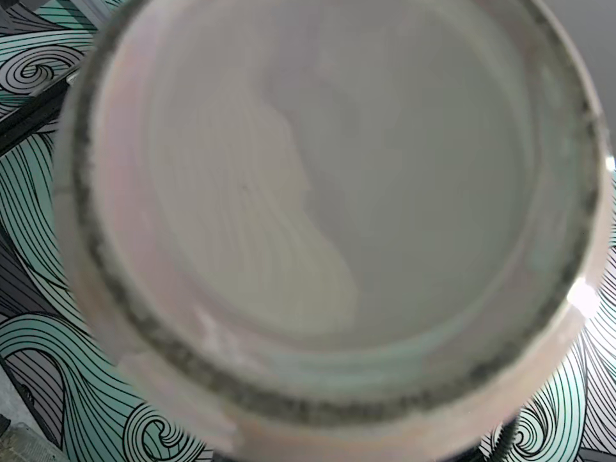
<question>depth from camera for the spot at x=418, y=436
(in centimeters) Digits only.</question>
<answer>5.7</answer>
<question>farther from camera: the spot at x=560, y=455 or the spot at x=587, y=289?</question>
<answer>spot at x=560, y=455</answer>
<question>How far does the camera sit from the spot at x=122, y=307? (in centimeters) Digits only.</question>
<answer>5.9</answer>
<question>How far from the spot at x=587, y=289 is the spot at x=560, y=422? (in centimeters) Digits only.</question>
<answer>79.2</answer>
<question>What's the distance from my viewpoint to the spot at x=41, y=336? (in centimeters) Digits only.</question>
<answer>71.3</answer>
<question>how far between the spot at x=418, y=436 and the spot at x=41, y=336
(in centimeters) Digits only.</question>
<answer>79.3</answer>
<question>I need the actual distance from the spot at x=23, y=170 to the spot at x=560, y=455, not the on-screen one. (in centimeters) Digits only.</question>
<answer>96.9</answer>
